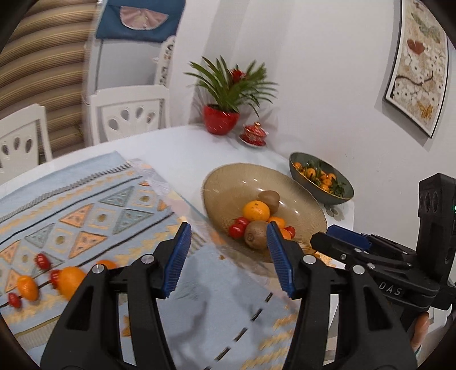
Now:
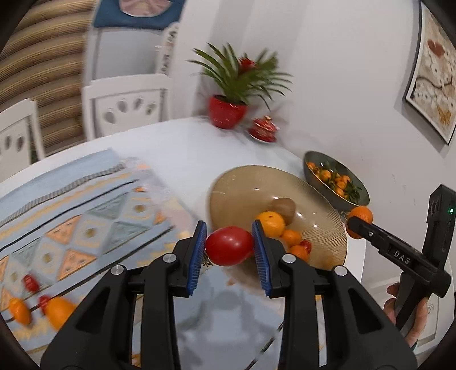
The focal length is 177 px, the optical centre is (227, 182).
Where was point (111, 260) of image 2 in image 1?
[119, 240]
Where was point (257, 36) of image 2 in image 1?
[247, 48]
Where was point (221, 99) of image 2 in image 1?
[214, 108]
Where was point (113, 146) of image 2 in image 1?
[117, 150]
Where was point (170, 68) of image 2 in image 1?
[167, 80]
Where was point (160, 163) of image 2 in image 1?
[161, 164]
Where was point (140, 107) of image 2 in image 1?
[141, 115]
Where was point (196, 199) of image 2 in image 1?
[193, 192]
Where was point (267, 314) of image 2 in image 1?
[255, 287]
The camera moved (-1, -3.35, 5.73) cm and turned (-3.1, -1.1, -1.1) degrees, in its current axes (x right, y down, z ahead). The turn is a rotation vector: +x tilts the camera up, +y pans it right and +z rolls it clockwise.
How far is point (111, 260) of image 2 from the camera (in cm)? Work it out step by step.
In image 1: (119, 240)
Lens distortion: too large to triangulate
Estimated depth ≈ 19.3 cm
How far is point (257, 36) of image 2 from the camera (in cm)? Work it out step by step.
In image 1: (247, 48)
Lens distortion: too large to triangulate
Estimated depth ≈ 55.1 cm
